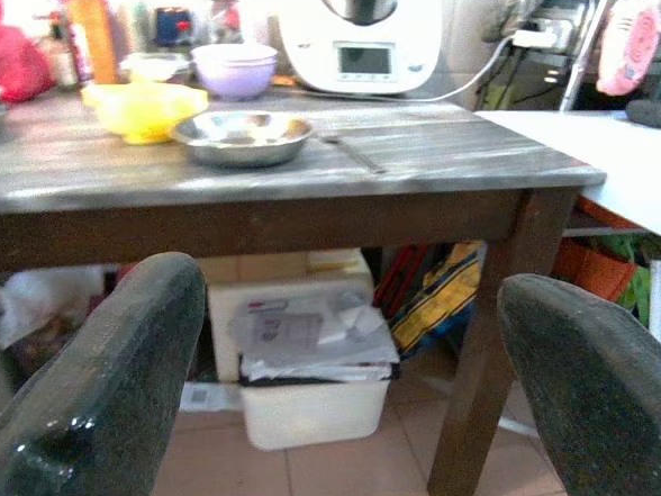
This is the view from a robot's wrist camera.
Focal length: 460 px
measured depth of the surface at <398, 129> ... 65.0cm.
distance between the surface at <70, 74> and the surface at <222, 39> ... 30.2cm.
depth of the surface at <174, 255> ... 9.3cm.
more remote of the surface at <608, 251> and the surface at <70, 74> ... The surface at <608, 251>.
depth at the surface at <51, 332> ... 98.2cm.
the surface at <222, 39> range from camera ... 92.8cm.
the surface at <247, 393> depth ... 87.2cm.
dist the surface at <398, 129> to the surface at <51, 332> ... 85.8cm.
